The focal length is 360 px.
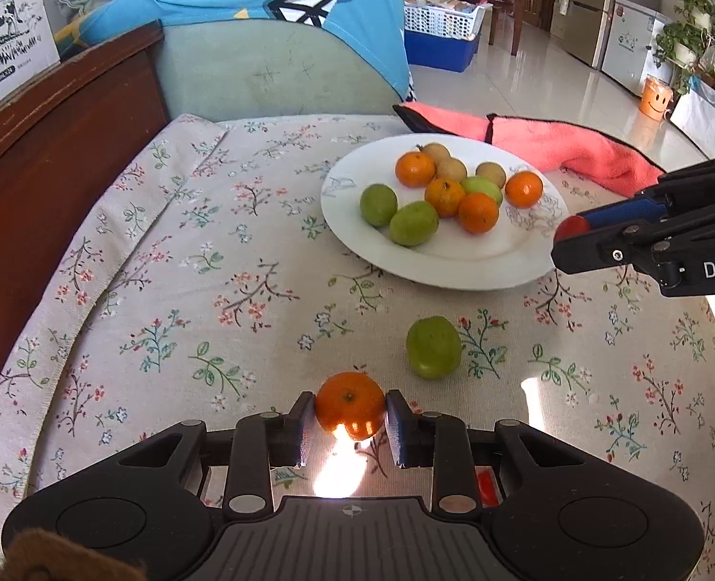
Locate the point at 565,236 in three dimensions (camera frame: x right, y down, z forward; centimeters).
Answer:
(10.4, -2.8, 15.7)

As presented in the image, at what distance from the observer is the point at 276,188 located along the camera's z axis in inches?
12.36

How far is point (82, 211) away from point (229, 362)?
217 mm

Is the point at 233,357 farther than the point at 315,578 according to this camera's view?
Yes

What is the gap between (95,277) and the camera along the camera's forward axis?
0.225 m

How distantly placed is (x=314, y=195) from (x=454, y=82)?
147.5cm

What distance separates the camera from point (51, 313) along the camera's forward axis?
0.613ft

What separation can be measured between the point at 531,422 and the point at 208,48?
497 mm

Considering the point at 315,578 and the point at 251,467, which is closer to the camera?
the point at 315,578

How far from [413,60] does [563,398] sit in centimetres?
185.2

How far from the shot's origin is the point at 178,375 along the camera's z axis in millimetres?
195

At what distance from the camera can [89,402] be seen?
185mm

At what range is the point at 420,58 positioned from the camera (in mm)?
1521

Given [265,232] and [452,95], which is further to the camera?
[452,95]

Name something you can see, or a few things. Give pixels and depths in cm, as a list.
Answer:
- small orange (350,404): 13.8 cm
- plate (473,265): 23.2 cm
- grey-green cushion (276,72): 37.8 cm

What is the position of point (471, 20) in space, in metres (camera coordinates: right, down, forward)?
(0.519, -1.245, 1.241)

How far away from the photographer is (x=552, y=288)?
22.7cm

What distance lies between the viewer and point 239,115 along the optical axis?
421 millimetres
